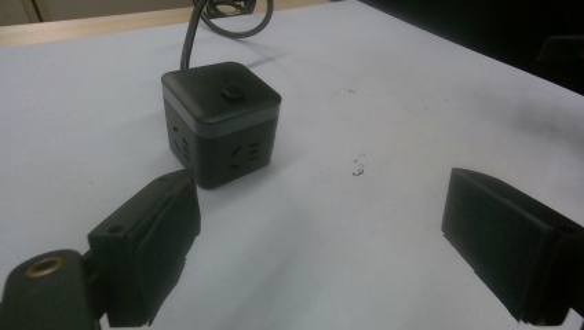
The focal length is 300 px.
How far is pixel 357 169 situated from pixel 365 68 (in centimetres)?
20.0

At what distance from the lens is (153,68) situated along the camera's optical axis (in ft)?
0.963

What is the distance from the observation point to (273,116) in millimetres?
191

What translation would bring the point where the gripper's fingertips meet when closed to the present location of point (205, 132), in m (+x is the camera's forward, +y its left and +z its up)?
(0.053, 0.058, 0.024)

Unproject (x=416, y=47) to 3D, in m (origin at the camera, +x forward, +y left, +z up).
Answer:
(0.480, -0.204, 0.190)

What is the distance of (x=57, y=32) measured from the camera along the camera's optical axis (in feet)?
1.155

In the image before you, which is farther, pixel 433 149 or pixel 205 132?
pixel 433 149

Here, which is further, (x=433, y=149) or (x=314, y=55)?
(x=314, y=55)

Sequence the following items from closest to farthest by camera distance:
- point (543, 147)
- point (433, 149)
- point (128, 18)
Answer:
1. point (433, 149)
2. point (543, 147)
3. point (128, 18)

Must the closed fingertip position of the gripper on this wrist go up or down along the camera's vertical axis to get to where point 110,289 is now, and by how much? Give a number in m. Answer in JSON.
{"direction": "down", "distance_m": 0.017}

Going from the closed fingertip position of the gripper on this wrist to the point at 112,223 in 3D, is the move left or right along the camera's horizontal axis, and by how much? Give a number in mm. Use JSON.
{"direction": "left", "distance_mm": 46}

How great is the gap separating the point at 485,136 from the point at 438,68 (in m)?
0.161

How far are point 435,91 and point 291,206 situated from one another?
0.278 m

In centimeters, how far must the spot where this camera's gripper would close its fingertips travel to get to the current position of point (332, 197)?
10.5

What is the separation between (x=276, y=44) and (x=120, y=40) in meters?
0.179

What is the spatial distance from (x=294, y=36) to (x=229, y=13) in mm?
114

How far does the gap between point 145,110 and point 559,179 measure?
1.266 feet

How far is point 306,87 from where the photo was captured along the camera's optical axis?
12.65 inches

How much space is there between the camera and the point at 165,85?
0.591 feet

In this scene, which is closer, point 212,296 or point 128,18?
point 212,296

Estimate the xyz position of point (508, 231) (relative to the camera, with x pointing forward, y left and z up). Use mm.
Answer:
(70, -51, -16)

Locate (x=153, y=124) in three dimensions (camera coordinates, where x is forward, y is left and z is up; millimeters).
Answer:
(236, 109, 32)

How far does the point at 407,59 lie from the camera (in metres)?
0.434

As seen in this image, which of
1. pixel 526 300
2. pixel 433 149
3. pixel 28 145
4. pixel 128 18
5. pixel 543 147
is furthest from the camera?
pixel 128 18

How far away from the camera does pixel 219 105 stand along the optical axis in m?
0.172

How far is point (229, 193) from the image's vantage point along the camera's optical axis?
200 millimetres

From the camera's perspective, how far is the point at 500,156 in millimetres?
296
